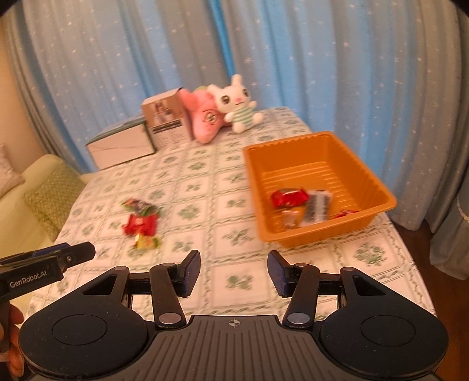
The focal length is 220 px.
<question>If you could just squeeze the orange basket @ [318, 160] through an opening, would the red candy @ [289, 197] make it through that same opening?
A. no
B. yes</question>
<answer>B.</answer>
<question>A snug case is made for the red candy @ [289, 197] and another for the orange basket @ [318, 160]. Which case should the gripper reach for to store the red candy @ [289, 197], the bigger box or the smaller box?
A. the smaller box
B. the bigger box</question>
<answer>A.</answer>
